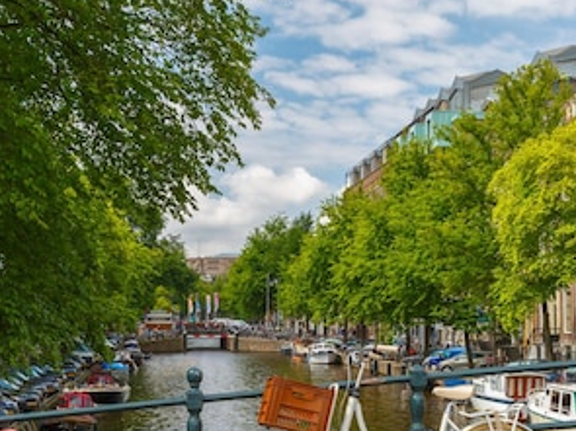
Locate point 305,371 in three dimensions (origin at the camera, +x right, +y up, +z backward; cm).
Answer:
(125, -1111, -7321)

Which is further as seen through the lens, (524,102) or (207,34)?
(524,102)

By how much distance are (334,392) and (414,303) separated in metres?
45.9

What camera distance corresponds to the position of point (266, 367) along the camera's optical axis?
79118mm

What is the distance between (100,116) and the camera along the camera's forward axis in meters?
17.1

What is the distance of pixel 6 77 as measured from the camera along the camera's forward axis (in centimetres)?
1628

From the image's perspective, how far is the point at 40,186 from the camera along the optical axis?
51.7ft

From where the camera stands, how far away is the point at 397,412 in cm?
4056

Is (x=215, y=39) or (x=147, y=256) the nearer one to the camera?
(x=215, y=39)

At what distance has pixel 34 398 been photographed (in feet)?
136

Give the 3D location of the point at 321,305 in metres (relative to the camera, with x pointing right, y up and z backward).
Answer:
(2.48, -6.71, -77.12)

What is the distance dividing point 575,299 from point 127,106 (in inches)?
1789

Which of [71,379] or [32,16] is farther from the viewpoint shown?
[71,379]

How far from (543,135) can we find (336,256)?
115 feet

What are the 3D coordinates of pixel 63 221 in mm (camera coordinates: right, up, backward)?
(-3952, -112, -18393)

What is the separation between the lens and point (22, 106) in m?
16.6

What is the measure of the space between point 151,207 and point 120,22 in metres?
3.64

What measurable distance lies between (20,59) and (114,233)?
29177 millimetres

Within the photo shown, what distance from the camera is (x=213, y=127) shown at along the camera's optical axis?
19.0 meters

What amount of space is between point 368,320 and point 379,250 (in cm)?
453

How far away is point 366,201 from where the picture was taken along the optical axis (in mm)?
68946

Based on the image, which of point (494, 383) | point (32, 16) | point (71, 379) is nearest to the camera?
point (32, 16)

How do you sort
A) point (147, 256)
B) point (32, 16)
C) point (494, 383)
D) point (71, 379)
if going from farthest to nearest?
point (147, 256) > point (71, 379) > point (494, 383) > point (32, 16)
